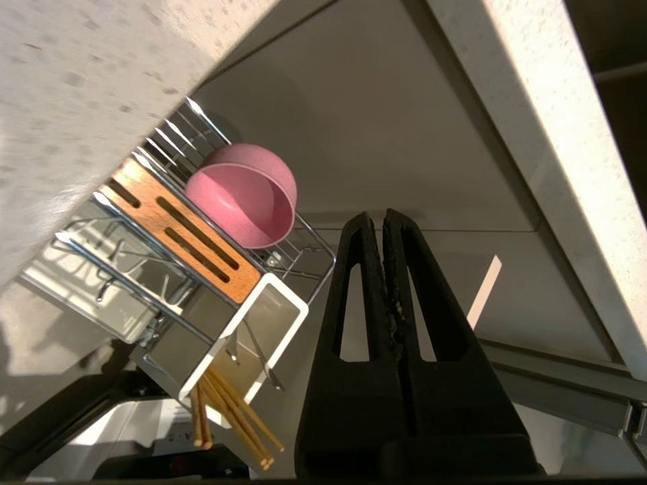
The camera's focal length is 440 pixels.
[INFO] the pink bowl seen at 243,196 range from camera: 49.1 centimetres
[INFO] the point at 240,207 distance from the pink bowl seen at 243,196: 1.4 centimetres
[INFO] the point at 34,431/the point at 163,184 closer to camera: the point at 163,184
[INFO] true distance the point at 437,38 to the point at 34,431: 101.0 centimetres
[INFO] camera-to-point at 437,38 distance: 30.1 centimetres
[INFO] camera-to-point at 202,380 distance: 48.4 centimetres
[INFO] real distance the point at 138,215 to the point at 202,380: 19.4 centimetres
